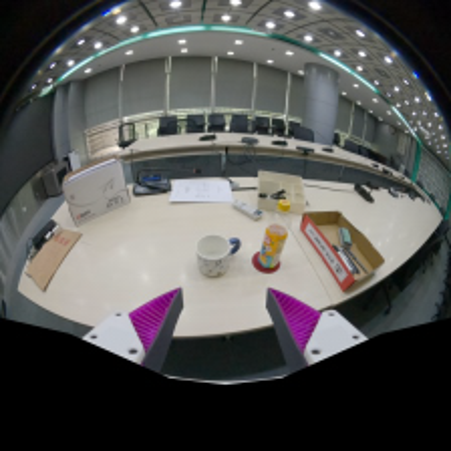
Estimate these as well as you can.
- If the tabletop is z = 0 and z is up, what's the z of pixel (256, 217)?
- Its height is 1.5 centimetres.
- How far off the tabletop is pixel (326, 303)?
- Its height is 0.0 centimetres.
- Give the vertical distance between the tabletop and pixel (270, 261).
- Its height is 4.0 centimetres.
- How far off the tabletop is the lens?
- It's 41.1 centimetres up.
